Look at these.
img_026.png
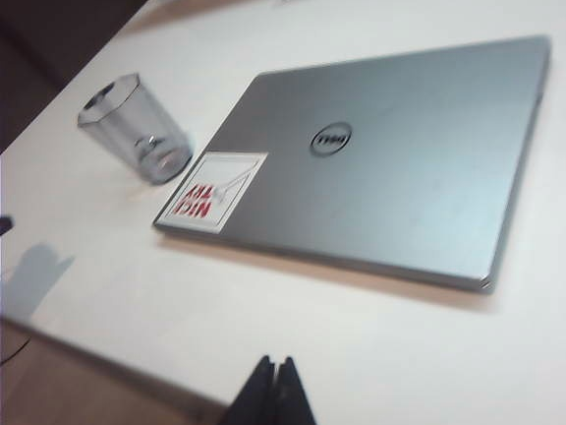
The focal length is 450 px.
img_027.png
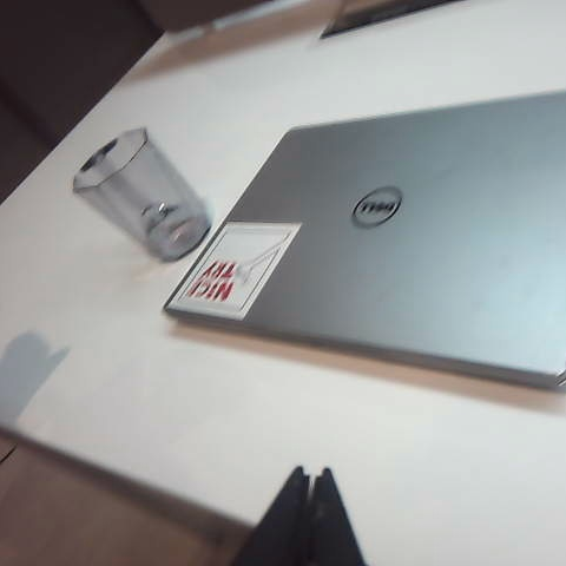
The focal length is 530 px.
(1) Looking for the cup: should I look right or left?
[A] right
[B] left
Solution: B
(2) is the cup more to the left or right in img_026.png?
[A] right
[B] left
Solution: B
